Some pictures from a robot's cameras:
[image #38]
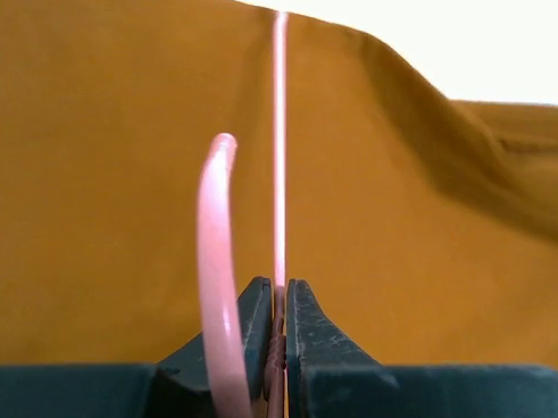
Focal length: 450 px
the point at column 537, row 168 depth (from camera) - 26.1 centimeters
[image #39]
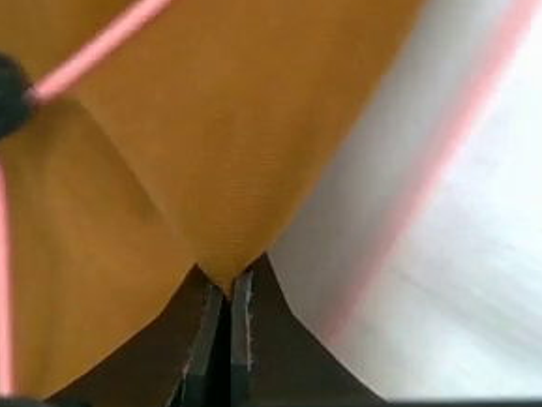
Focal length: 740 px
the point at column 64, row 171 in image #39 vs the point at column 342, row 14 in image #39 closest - the point at column 342, row 14 in image #39
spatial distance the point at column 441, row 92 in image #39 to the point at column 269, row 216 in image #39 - 7.5 centimeters
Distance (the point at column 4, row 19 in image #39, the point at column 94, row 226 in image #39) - 8.7 centimeters
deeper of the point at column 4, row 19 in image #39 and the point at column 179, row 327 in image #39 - the point at column 4, row 19 in image #39
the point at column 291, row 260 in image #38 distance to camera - 21.9 centimeters
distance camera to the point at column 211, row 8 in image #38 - 22.1 centimeters
